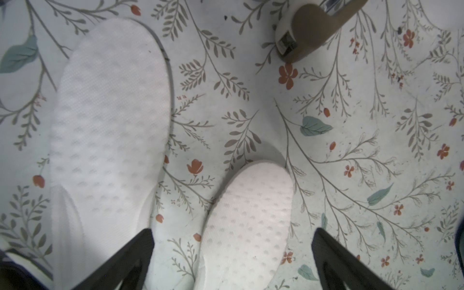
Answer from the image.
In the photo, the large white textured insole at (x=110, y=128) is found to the left of the gripper.
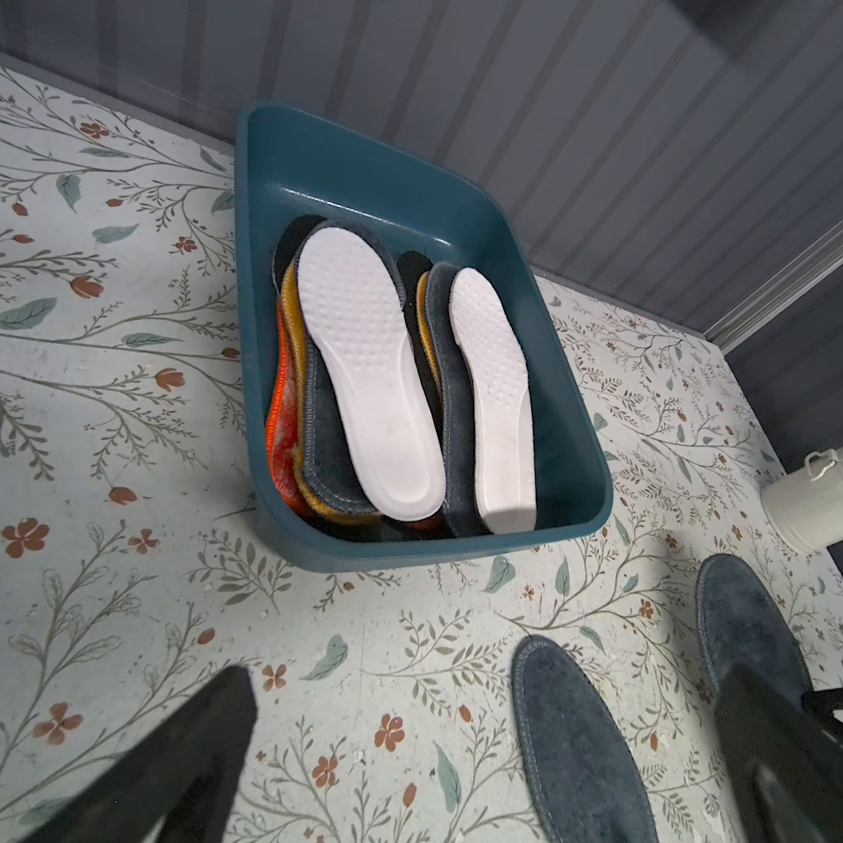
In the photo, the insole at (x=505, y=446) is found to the right of the gripper.
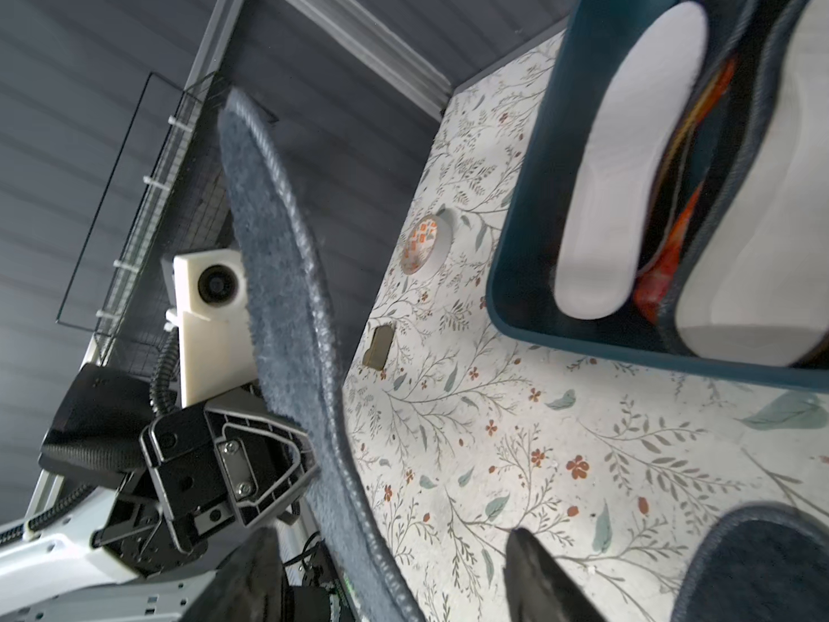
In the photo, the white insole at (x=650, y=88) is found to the right of the gripper.
